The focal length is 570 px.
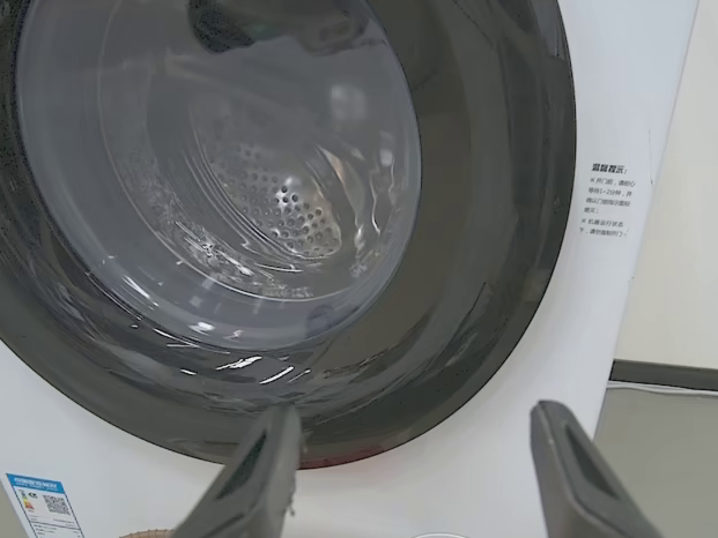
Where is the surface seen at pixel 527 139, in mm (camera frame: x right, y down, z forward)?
(104, -79, 360)

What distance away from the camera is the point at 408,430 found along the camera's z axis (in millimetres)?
442

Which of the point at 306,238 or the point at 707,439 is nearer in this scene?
the point at 306,238

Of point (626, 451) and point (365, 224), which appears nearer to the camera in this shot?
point (365, 224)

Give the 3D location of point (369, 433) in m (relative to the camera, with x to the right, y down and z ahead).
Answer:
(0.008, 0.136, 0.456)

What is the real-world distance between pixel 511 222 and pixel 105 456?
0.457 metres

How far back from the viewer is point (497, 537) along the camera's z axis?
49.6 cm

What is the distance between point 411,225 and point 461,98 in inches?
3.69

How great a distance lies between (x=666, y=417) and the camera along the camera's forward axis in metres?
0.894

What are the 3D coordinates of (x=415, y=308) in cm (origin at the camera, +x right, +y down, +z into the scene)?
(4.2, 3.0, 42.3)

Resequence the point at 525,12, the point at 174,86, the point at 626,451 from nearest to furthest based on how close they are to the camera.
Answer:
the point at 525,12 → the point at 174,86 → the point at 626,451

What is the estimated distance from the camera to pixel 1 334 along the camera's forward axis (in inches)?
20.52

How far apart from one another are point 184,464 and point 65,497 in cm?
16.2

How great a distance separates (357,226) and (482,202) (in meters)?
0.120

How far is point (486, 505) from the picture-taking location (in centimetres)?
48.6

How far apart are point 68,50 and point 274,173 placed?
0.552 ft

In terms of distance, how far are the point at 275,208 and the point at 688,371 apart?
85.3 centimetres

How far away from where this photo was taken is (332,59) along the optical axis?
436mm

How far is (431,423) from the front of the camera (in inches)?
17.06

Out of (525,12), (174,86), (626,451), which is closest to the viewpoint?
(525,12)

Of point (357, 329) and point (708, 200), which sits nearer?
point (357, 329)

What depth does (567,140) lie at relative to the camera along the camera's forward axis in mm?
355

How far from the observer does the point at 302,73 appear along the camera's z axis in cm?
45.3
